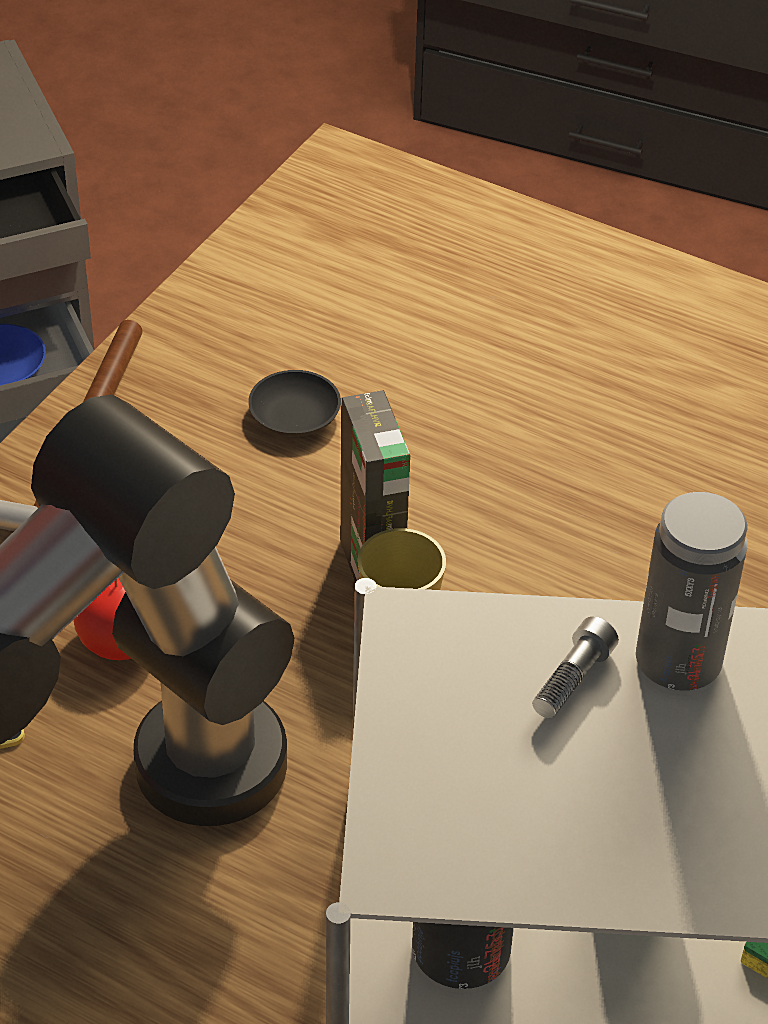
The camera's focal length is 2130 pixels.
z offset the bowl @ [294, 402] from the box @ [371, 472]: 0.31 metres
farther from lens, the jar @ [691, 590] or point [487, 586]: point [487, 586]
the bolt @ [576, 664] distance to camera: 1.56 metres
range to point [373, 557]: 1.89 metres
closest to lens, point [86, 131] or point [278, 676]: point [278, 676]
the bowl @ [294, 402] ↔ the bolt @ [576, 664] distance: 0.67 metres
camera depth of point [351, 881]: 1.45 metres
